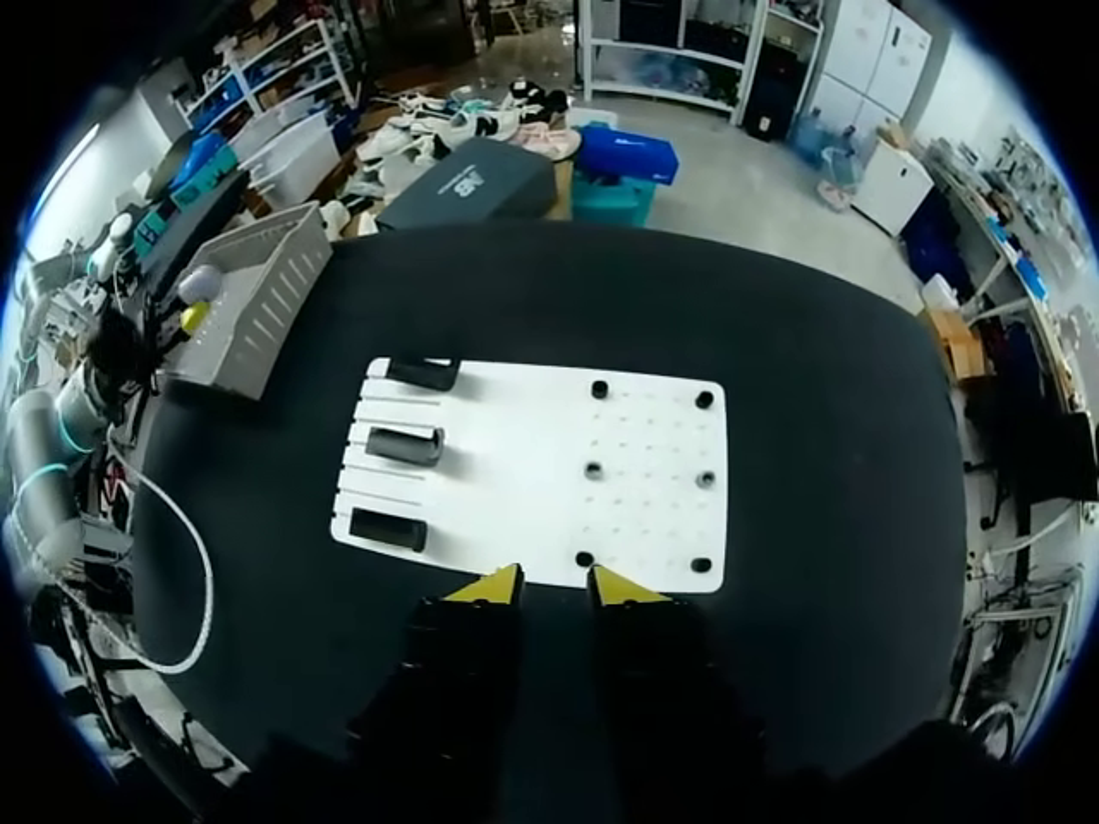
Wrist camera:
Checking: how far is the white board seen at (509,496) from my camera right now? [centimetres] The camera is 25 cm from the white board seen at (509,496).
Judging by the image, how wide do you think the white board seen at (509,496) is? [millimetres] I'd estimate 158 mm.
